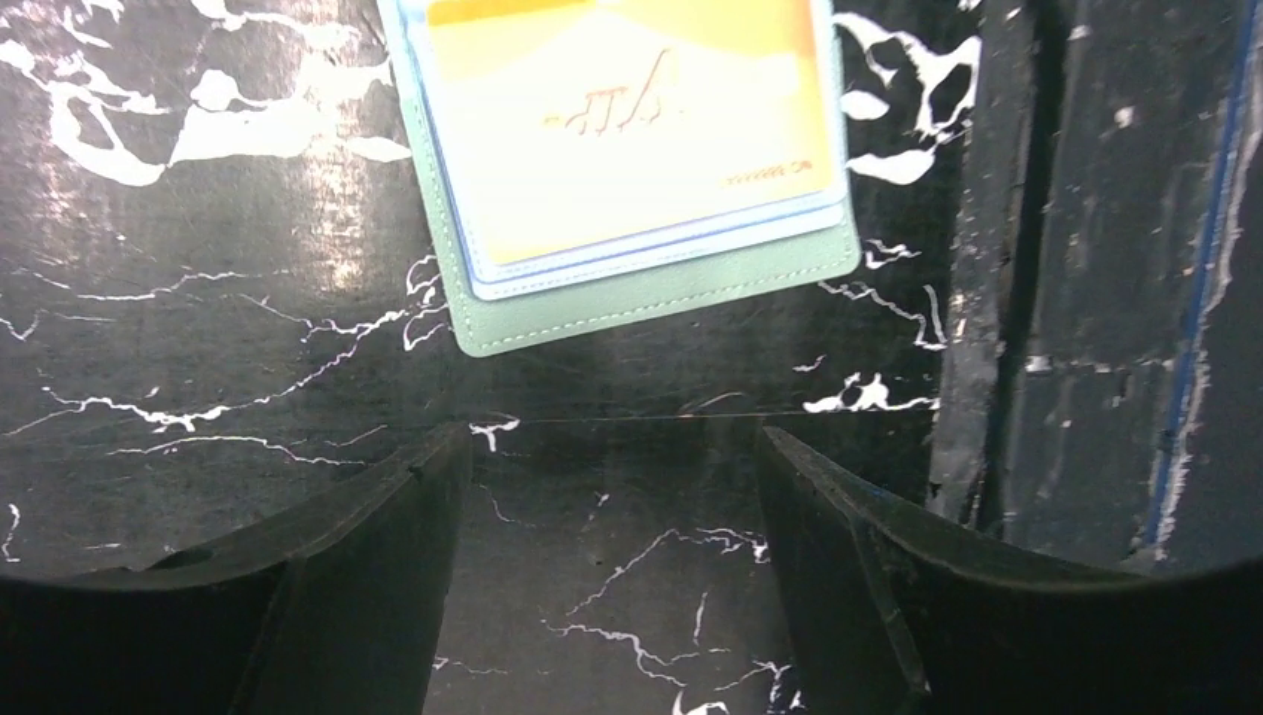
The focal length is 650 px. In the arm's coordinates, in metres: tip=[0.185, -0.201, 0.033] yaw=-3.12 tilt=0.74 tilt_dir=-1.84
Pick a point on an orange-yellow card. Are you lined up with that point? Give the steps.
Orange-yellow card: at (633, 110)
Going straight down, the gripper lands at: (594, 422)
Error right in the picture: about 0.008 m
Error up in the picture: about 0.075 m
Picture right, in the arm's axes = (cos(yaw), sin(yaw)) = (cos(-3.12), sin(-3.12)) = (-1.000, -0.022)
Picture up, in the arm's axes = (-sin(yaw), cos(yaw)) = (0.022, -1.000)
Move = error right * picture right + error up * picture up = 0.008 * (-1.000, -0.022) + 0.075 * (0.022, -1.000) = (-0.006, -0.075) m
Target = tip + move = (0.185, -0.201) + (-0.006, -0.075) = (0.179, -0.276) m
Length of the move = sqrt((-0.006)^2 + (-0.075)^2) = 0.075 m
Lined up (within 0.02 m)? 0.075 >= 0.02, so no
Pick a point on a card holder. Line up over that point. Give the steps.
Card holder: at (708, 268)
Going straight down, the gripper lands at: (594, 422)
Error right in the picture: about 0.027 m
Error up in the picture: about 0.038 m
Picture right, in the arm's axes = (cos(yaw), sin(yaw)) = (cos(-3.12), sin(-3.12)) = (-1.000, -0.022)
Picture up, in the arm's axes = (-sin(yaw), cos(yaw)) = (0.022, -1.000)
Move = error right * picture right + error up * picture up = 0.027 * (-1.000, -0.022) + 0.038 * (0.022, -1.000) = (-0.026, -0.039) m
Target = tip + move = (0.185, -0.201) + (-0.026, -0.039) = (0.159, -0.240) m
Length of the move = sqrt((-0.026)^2 + (-0.039)^2) = 0.047 m
Lined up before the move (within 0.02 m)? 0.047 >= 0.02, so no
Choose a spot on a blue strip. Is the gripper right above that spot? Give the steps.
Blue strip: at (1208, 246)
Going straight down, the gripper lands at: (594, 422)
Error right in the picture: about 0.202 m
Error up in the picture: about 0.045 m
Picture right, in the arm's axes = (cos(yaw), sin(yaw)) = (cos(-3.12), sin(-3.12)) = (-1.000, -0.022)
Picture up, in the arm's axes = (-sin(yaw), cos(yaw)) = (0.022, -1.000)
Move = error right * picture right + error up * picture up = 0.202 * (-1.000, -0.022) + 0.045 * (0.022, -1.000) = (-0.201, -0.049) m
Target = tip + move = (0.185, -0.201) + (-0.201, -0.049) = (-0.016, -0.250) m
Length of the move = sqrt((-0.201)^2 + (-0.049)^2) = 0.207 m
Lined up (within 0.02 m)? 0.207 >= 0.02, so no
